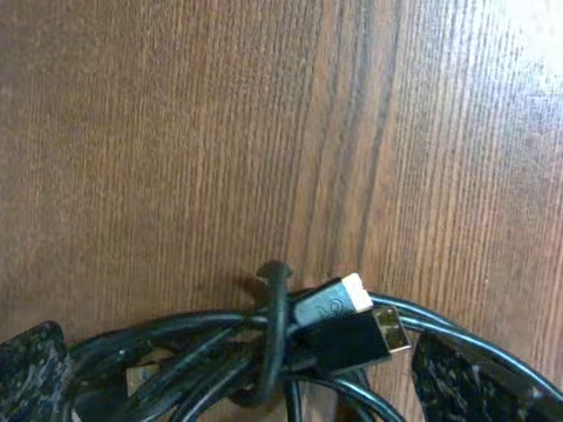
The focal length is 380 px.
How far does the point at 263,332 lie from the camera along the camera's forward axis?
0.439 feet

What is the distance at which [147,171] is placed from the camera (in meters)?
0.15

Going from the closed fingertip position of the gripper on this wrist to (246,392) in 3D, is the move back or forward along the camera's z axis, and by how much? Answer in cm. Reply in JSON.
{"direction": "forward", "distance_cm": 3.7}

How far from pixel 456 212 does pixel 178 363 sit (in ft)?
0.37

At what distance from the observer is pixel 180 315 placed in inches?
5.51

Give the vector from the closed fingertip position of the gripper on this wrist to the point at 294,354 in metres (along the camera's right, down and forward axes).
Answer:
(0.014, 0.011, 0.025)

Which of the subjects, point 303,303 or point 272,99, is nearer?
point 303,303

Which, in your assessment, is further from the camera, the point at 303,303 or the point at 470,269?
the point at 470,269

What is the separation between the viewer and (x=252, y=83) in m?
0.14

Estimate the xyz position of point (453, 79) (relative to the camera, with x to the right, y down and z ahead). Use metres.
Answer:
(0.061, -0.047, 0.141)

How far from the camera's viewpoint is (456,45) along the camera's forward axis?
0.14 metres

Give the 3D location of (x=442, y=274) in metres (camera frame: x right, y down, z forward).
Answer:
(0.059, 0.024, 0.146)

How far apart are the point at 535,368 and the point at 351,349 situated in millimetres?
85

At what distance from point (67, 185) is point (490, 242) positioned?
164mm

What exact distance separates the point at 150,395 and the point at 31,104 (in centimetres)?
12.2

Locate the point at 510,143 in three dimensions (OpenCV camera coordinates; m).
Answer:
(0.081, -0.024, 0.143)

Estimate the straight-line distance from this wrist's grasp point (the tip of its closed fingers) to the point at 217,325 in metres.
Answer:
0.04

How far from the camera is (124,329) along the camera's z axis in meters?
0.14

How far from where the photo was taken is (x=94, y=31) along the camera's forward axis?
0.468 ft

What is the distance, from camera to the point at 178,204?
0.482ft

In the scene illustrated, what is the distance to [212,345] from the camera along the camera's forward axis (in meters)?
0.13

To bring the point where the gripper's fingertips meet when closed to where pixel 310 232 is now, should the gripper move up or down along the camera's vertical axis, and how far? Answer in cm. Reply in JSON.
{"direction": "up", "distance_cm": 2.6}

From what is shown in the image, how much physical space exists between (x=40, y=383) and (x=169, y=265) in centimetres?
7.3
